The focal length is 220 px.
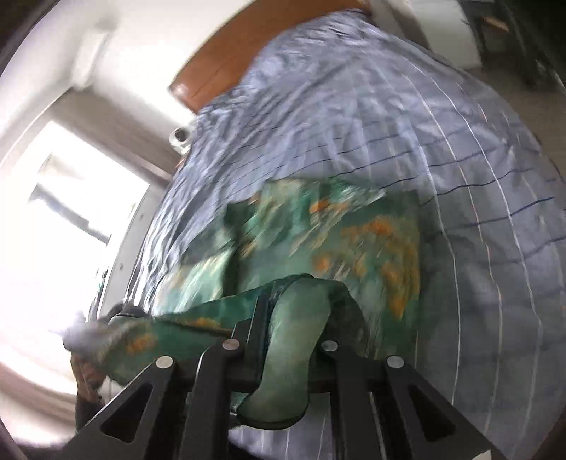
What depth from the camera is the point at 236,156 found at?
722 millimetres

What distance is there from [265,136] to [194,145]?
3.544 ft

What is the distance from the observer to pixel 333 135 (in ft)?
1.41

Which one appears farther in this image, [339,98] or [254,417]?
[339,98]

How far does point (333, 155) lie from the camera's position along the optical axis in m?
0.41

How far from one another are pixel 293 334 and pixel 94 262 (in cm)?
323.4

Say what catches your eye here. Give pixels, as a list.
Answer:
- bright window (71, 230)
- jacket (354, 241)

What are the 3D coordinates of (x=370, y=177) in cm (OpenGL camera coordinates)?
(15.1, 10.6, -32.2)

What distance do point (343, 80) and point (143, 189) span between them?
2.61 metres

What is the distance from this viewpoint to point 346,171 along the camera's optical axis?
363mm

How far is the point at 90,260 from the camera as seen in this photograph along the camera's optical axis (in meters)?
2.11

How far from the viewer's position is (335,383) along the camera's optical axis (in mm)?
60

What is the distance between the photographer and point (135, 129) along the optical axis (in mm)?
2044

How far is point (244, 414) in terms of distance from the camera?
0.06m

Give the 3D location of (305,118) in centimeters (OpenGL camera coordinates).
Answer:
(7.9, 35.1, -54.6)

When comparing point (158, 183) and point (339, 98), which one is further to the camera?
point (158, 183)

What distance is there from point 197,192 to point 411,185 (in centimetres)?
71.6

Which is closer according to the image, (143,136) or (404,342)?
(404,342)
